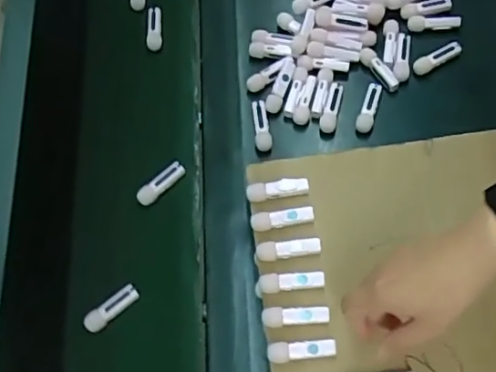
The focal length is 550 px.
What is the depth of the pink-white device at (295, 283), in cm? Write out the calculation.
Opposite edges: (257, 285), (325, 278)
Actual size ≈ 6.8 cm
Apparent size = √((325 − 257)² + (285 − 278)²) = 68 px
Distance from the camera = focal length × actual size / apparent size = 550 × 6.8 / 68 = 55.0 cm
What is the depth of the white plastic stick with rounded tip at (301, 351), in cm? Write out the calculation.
Opposite edges: (267, 353), (336, 349)
Actual size ≈ 6.6 cm
Apparent size = √((336 − 267)² + (353 − 349)²) = 69 px
Distance from the camera = focal length × actual size / apparent size = 550 × 6.6 / 69 = 52.6 cm
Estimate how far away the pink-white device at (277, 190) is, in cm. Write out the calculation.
Opposite edges: (246, 194), (308, 184)
Actual size ≈ 6.7 cm
Apparent size = √((308 − 246)² + (194 − 184)²) = 63 px
Distance from the camera = focal length × actual size / apparent size = 550 × 6.7 / 63 = 58.5 cm
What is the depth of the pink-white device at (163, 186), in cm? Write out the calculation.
Opposite edges: (138, 202), (184, 167)
Actual size ≈ 7.0 cm
Apparent size = √((184 − 138)² + (202 − 167)²) = 58 px
Distance from the camera = focal length × actual size / apparent size = 550 × 7.0 / 58 = 66.4 cm
